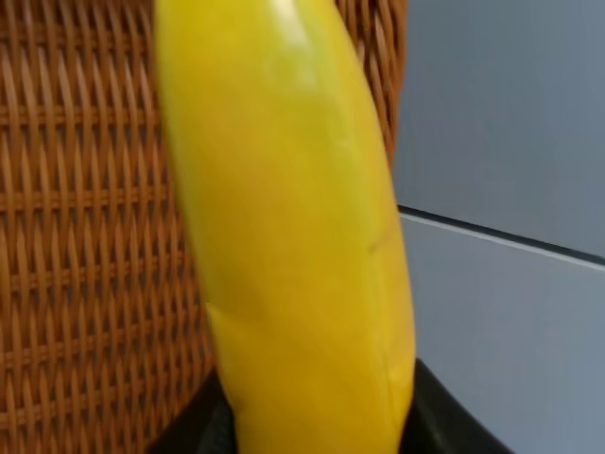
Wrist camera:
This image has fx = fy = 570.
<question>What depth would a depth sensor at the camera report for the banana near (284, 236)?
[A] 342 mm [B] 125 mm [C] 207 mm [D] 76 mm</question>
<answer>[D]</answer>
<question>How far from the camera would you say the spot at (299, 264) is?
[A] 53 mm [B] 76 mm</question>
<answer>[B]</answer>
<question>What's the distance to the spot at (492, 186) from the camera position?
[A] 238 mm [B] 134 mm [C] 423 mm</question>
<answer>[C]</answer>
